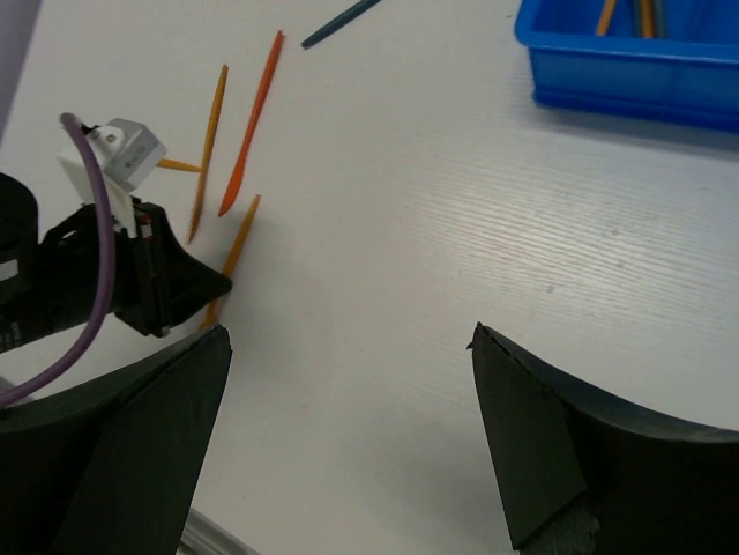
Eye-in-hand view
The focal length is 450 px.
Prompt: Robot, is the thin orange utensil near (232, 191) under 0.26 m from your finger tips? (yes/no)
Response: No.

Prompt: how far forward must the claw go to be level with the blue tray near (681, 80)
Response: 0.167 m from the fingertips.

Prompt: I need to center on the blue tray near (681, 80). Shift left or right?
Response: Right.

